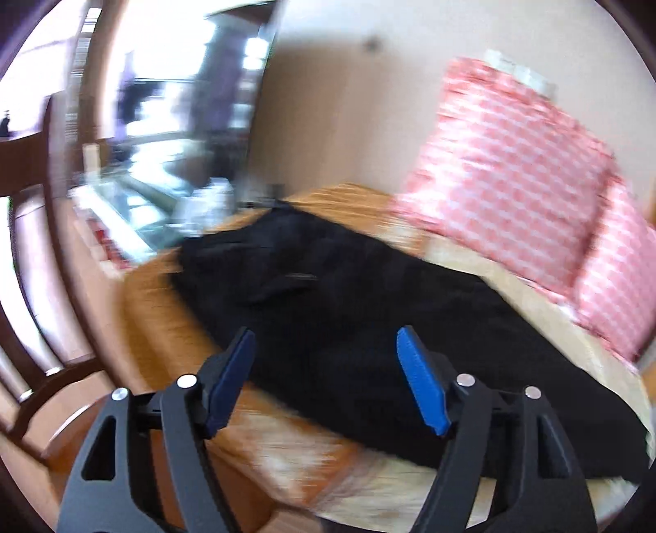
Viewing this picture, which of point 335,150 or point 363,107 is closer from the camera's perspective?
point 363,107

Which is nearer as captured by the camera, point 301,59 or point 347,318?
point 347,318

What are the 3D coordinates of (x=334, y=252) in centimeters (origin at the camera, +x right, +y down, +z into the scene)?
(0.8, -1.8, 27.0)

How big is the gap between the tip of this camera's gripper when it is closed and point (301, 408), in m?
0.058

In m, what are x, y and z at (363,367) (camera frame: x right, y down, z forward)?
(0.026, 0.071, 0.172)

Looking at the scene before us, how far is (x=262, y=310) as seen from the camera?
0.183 meters

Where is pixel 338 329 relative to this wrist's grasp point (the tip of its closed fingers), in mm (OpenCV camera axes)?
(9, 13, 65)

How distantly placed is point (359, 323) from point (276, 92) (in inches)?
31.80

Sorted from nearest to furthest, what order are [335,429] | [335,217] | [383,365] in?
[335,429], [383,365], [335,217]

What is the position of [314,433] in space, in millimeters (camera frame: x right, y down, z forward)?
(-8, 107, 139)

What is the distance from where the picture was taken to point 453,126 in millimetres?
486

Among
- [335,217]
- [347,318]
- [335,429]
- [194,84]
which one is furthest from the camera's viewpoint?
[194,84]

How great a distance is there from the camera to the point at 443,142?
51.7cm

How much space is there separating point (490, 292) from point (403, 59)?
2.058ft

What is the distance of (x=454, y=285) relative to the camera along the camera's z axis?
0.301 meters

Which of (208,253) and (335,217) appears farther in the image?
(335,217)

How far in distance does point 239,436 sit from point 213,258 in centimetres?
15.2

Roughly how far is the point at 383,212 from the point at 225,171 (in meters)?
0.489

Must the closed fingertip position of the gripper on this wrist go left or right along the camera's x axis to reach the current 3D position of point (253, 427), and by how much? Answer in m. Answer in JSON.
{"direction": "left", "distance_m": 0.049}

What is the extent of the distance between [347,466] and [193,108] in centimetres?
94.9

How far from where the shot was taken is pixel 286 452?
0.421ft

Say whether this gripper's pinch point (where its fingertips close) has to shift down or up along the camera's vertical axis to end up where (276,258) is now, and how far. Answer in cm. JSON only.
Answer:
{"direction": "up", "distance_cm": 4.4}

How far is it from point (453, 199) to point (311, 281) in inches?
16.24

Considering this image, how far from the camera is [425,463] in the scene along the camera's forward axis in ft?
0.410

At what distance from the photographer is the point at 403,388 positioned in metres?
0.162

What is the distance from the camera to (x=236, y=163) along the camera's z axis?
0.653 metres

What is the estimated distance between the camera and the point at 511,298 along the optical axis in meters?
0.363
